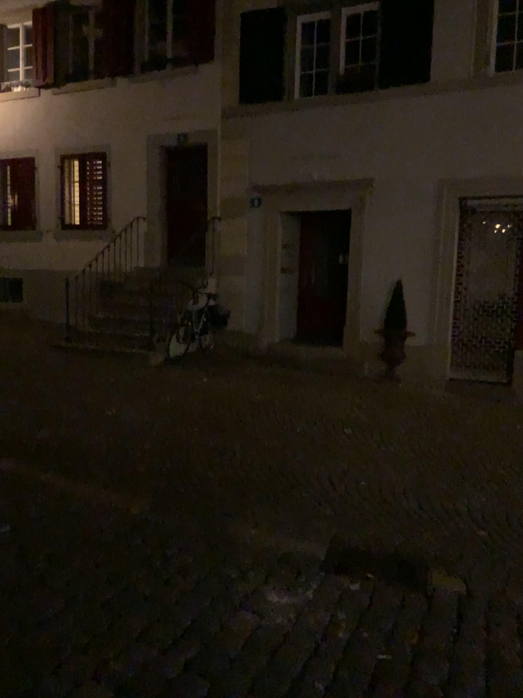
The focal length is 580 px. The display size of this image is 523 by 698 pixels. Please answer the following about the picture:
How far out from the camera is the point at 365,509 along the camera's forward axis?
3928mm

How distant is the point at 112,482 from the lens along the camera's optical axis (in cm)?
396

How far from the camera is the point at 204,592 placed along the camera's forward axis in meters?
2.69

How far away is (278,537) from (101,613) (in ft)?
4.02

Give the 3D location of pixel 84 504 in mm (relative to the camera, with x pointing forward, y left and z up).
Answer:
(3553, 1078, -998)

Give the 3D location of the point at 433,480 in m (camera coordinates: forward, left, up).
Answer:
(4.60, -1.37, -1.10)

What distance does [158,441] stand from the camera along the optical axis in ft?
16.3

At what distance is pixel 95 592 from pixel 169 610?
0.35 metres

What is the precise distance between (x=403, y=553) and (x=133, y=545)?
5.01ft

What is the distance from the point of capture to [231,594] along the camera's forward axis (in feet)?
8.84

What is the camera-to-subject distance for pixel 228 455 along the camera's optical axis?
15.7ft

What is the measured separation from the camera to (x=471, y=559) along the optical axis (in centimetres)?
336

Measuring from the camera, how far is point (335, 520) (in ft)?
12.1

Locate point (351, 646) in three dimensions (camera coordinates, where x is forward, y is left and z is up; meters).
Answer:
(2.39, -0.37, -1.25)

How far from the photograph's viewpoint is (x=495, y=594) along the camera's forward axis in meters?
2.98
